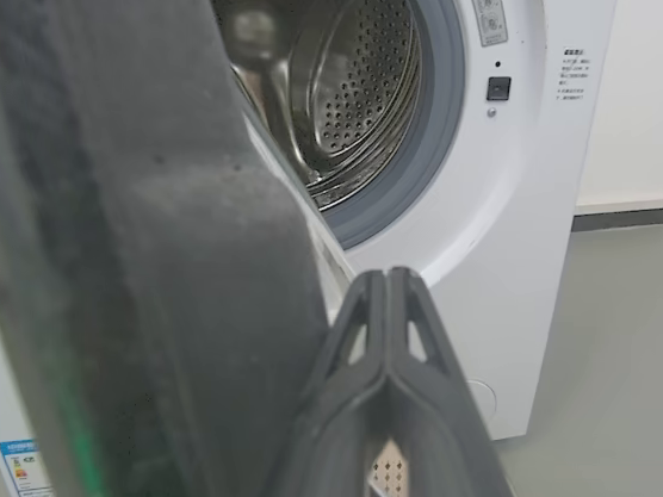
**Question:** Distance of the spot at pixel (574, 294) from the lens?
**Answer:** about 108.4 centimetres

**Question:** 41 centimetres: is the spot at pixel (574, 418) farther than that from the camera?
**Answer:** yes

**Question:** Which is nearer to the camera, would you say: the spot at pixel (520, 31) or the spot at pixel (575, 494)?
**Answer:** the spot at pixel (520, 31)

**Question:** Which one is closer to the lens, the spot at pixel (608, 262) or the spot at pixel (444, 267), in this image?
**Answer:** the spot at pixel (444, 267)

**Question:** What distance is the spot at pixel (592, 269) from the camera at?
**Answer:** about 116.7 centimetres

